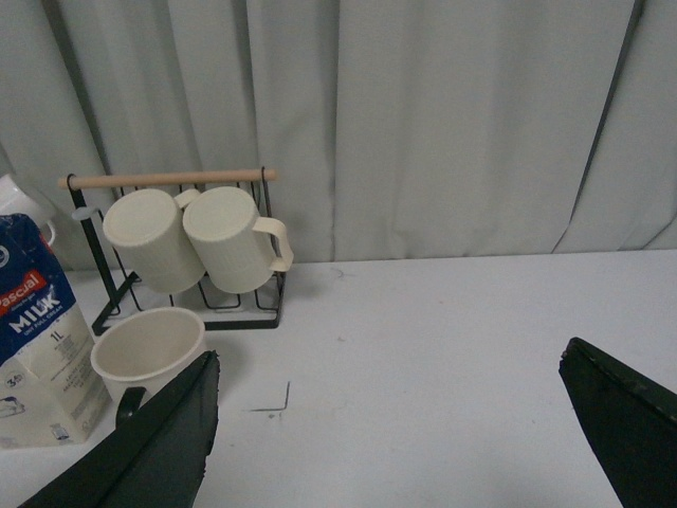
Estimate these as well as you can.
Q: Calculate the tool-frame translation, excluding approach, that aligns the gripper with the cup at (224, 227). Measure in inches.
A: left by 4.8 in; down by 4.3 in
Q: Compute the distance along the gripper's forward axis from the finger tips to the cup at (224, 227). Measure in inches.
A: 11.7 in
